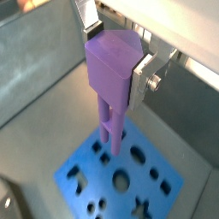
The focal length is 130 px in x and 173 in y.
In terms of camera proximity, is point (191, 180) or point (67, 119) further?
point (67, 119)

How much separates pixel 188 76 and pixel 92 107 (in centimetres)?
30.0

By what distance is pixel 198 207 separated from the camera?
1.077 ft

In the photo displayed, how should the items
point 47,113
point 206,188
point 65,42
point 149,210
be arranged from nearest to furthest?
point 149,210 → point 206,188 → point 47,113 → point 65,42

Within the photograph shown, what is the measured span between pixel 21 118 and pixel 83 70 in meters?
0.263

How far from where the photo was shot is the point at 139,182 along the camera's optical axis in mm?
317

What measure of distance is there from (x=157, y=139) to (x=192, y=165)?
11.0 centimetres

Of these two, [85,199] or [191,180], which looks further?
[191,180]

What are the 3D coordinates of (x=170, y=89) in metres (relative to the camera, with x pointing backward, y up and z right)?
(-0.373, 0.042, 0.179)

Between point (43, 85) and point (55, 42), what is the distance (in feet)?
0.449

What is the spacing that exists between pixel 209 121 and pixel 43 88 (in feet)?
1.757

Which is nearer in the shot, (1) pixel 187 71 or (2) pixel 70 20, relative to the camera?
(1) pixel 187 71

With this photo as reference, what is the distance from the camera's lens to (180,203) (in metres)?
0.340

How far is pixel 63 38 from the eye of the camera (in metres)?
0.537

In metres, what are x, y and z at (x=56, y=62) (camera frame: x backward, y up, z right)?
(-0.525, 0.138, -0.202)

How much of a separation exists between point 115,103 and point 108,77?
0.023 metres

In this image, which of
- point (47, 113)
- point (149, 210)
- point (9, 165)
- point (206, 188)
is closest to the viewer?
point (149, 210)

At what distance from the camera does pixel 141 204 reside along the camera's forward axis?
0.327m

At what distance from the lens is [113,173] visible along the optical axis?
32.7 cm

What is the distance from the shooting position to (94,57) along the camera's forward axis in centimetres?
12.6

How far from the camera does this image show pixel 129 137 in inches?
14.47

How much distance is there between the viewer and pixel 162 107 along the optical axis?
1.389 ft

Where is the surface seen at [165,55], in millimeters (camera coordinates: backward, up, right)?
(-97, 30, 43)
